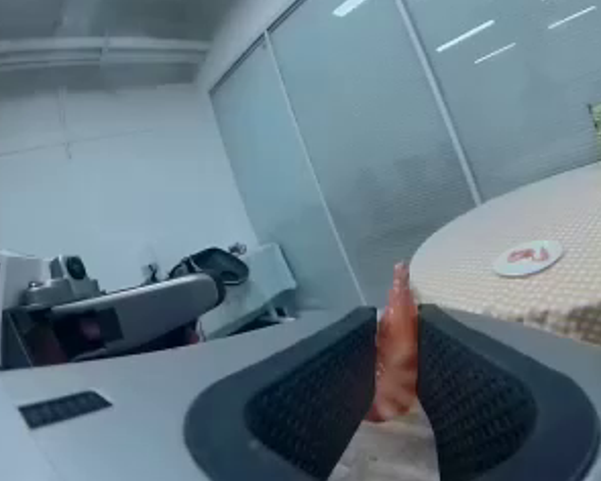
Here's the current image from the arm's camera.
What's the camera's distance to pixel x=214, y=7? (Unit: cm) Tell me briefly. 242 centimetres, roughly.
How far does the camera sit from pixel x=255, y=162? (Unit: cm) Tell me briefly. Maybe 267 centimetres.
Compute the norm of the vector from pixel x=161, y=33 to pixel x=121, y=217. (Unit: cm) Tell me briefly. Best guess: 178 centimetres.
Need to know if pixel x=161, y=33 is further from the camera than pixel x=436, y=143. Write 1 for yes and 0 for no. 1
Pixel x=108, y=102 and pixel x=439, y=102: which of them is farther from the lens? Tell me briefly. Pixel x=108, y=102 is the more distant one.
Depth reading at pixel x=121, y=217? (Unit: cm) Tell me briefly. Roughly 263 centimetres from the viewpoint.
